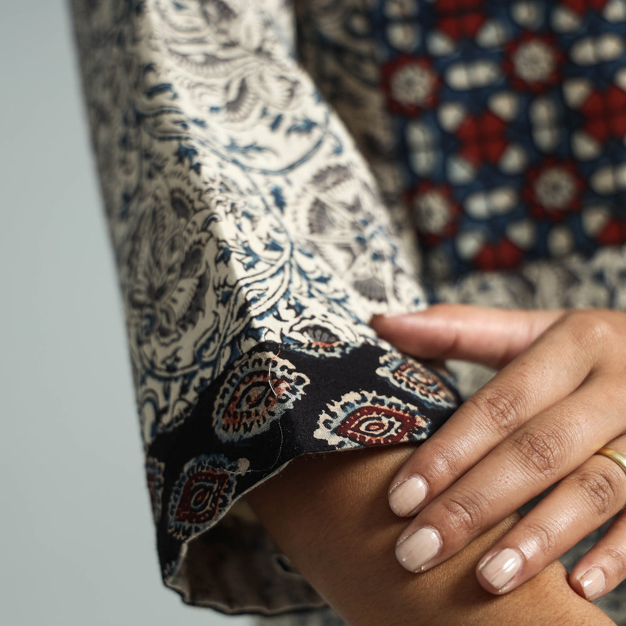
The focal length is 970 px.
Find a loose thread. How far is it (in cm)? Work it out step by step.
Location: (270, 370)
Endpoints: (271, 392), (279, 345)
Span in the image = √((279 - 271)² + (392 - 345)²) = 48 px
Real span ≈ 1.6 cm
Distance from the camera = focal length · real span / span in the image = 970 · 1.6 / 48 = 32.3 cm
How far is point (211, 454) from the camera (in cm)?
33.5
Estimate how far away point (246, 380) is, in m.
0.335
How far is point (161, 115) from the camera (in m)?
0.402
